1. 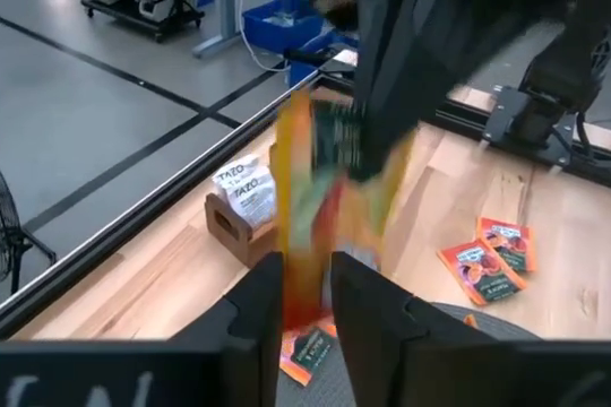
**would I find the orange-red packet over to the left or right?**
Right

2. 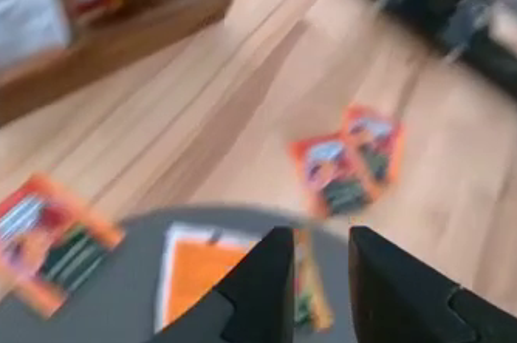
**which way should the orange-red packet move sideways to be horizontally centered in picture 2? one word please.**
Right

